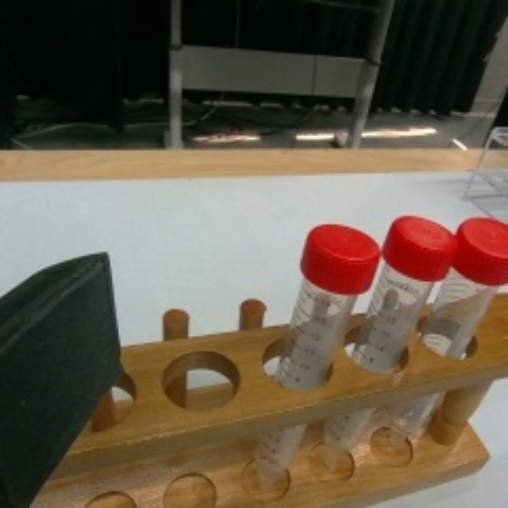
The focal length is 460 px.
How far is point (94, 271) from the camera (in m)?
0.073
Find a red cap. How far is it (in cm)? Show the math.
Pixel: (339, 257)
Opposite edges: (305, 250), (375, 268)
Size in pixels = √((375 − 305)² + (268 − 250)²) = 72 px
True size ≈ 1.9 cm
Depth = focal length × true size ÷ size in pixels = 460 × 1.9 ÷ 72 = 12.1 cm
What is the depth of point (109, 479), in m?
0.177
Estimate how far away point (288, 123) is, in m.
2.127
